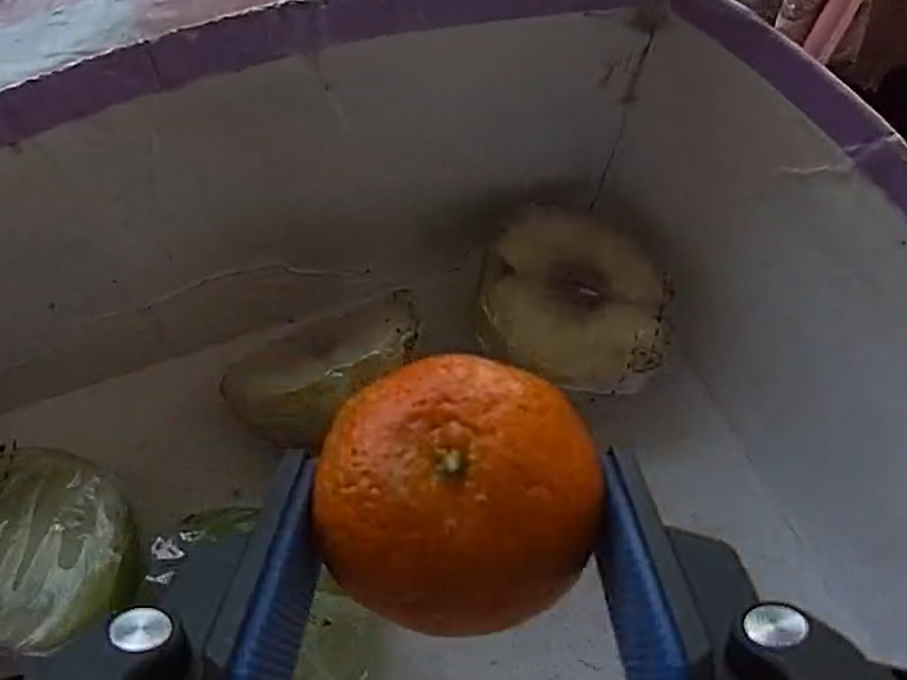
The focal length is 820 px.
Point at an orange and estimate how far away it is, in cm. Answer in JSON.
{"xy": [462, 492], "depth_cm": 10.0}
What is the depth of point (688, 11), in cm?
21.4
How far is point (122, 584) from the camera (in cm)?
18.2
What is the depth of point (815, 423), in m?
0.226
